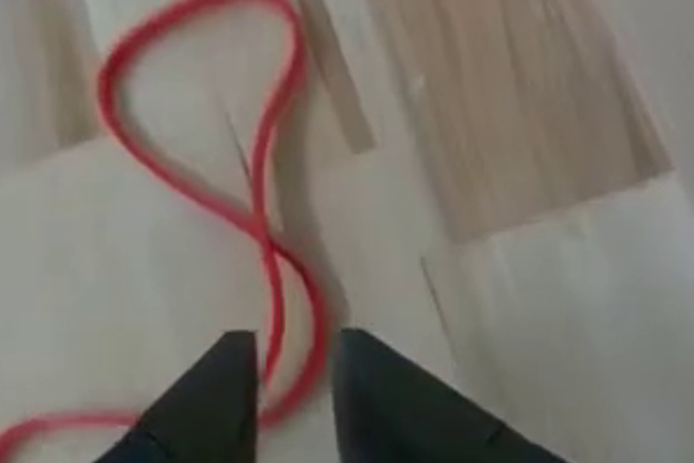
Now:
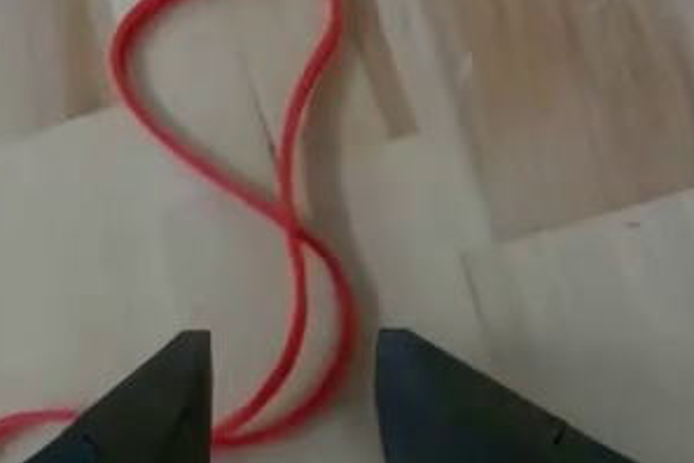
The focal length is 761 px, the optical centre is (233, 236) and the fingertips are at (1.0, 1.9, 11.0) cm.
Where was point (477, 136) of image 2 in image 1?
[430, 148]
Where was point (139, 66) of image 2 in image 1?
[122, 96]
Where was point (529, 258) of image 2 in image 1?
[481, 258]
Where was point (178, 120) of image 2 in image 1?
[159, 143]
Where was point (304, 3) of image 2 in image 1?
[270, 33]
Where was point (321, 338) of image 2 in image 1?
[298, 340]
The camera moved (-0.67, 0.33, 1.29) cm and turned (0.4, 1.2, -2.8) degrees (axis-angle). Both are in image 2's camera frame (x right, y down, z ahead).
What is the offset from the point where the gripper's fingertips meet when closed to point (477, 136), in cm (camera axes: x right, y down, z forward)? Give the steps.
Same point in image 1: (430, 148)
Lens distortion: small
Corrected for the turn = (430, 148) rotated by (-0.4, -1.2, 2.8) degrees = (417, 163)
Disparity in x = 417 - 477 = -60 px
Pixels from centre = 417 - 233 = 184 px
Depth = (focal length * move right - pixels from centre * move ahead) / disparity = (761 * (-0.67) - 184 * 1.29) / (-60) = (-509.87 - 237.36) / (-60) = -747.23 / (-60) = 12.5 cm
Right of the camera = (x - centre x) * depth / focal length = (477 - 233) * 12.5 / 761 = 4.0 cm
Down from the camera = (y - centre y) * depth / focal length = (136 - 236) * 12.5 / 761 = -1.6 cm
From the fingertips = (right, down, depth) - fingertips = (4.0, -1.6, 12.5) - (1.0, 1.9, 11.0) = (3.0, -3.5, 1.5) cm
Between the fingers? no
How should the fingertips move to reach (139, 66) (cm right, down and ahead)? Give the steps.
Same point in image 1: (122, 96)
Lens distortion: small
Corrected for the turn = (122, 96) rotated by (-0.4, -1.2, 2.8) degrees = (113, 95)
Disparity in y = 95 - 66 = 29 px
Pixels from centre = 95 - 236 = -141 px
Depth = (focal length * move down - pixels from centre * move ahead) / disparity = (761 * 0.33 - (-141) * 1.29) / 29 = (251.13 - (-181.89)) / 29 = 433.02 / 29 = 14.9 cm
Right of the camera = (x - centre x) * depth / focal length = (139 - 233) * 14.9 / 761 = -1.8 cm
Down from the camera = (y - centre y) * depth / focal length = (66 - 236) * 14.9 / 761 = -3.3 cm
From the fingertips = (right, down, depth) - fingertips = (-1.8, -3.3, 14.9) - (1.0, 1.9, 11.0) = (-2.8, -5.2, 3.9) cm
Between the fingers? no
